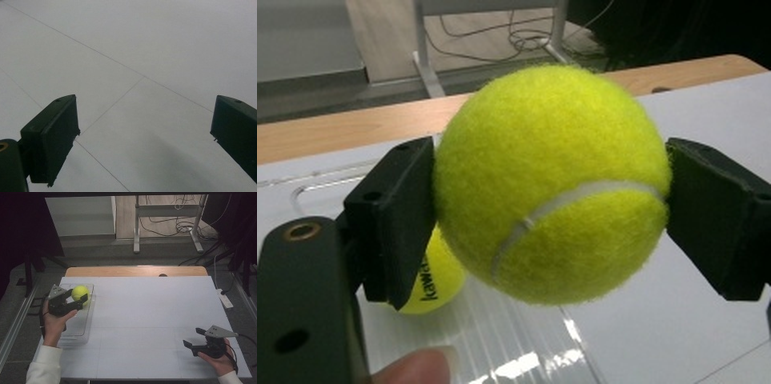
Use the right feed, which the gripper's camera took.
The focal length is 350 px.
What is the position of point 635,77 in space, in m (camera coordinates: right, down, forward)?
(0.193, -0.183, 0.546)

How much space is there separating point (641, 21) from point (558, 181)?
200.6 cm

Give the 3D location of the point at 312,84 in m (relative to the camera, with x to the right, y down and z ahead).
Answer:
(-0.914, -0.493, 1.608)

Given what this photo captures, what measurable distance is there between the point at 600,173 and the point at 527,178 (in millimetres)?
14

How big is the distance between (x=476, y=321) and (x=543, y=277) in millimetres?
176

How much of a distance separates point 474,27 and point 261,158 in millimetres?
2192

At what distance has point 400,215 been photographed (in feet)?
0.254

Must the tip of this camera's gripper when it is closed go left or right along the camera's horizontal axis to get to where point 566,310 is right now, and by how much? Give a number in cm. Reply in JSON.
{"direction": "right", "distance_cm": 2.8}

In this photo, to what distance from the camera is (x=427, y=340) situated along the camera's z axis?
0.221m

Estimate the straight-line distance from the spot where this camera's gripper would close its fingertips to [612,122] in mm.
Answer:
39

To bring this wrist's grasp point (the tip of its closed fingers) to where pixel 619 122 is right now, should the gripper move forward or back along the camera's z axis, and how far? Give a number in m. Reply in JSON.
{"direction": "back", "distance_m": 0.035}

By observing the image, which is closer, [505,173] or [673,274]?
[505,173]

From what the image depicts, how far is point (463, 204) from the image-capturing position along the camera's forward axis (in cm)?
7.4

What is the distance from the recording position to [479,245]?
7.4 centimetres

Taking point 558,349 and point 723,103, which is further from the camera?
point 723,103

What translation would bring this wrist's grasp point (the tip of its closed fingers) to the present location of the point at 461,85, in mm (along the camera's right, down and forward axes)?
(-270, -534, 1661)

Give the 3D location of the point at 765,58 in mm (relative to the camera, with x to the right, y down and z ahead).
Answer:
(920, -491, 1231)

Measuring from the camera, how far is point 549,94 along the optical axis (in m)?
0.072

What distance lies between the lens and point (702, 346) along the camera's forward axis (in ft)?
0.750

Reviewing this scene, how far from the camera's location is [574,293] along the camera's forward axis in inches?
3.07

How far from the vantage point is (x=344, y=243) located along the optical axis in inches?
2.97

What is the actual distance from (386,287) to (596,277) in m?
0.047

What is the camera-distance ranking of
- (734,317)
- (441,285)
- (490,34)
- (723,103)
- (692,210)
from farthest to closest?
(490,34), (723,103), (734,317), (441,285), (692,210)

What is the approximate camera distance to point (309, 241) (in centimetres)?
7.0

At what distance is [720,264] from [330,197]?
11.95 inches

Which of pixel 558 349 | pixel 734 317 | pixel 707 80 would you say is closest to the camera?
pixel 558 349

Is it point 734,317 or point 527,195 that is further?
point 734,317
